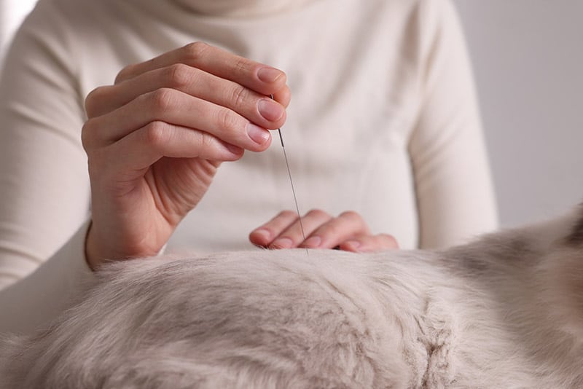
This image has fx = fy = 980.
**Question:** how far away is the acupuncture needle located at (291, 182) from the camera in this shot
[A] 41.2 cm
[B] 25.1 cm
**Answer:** A

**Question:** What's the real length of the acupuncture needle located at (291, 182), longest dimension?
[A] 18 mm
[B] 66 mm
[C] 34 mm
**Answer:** B

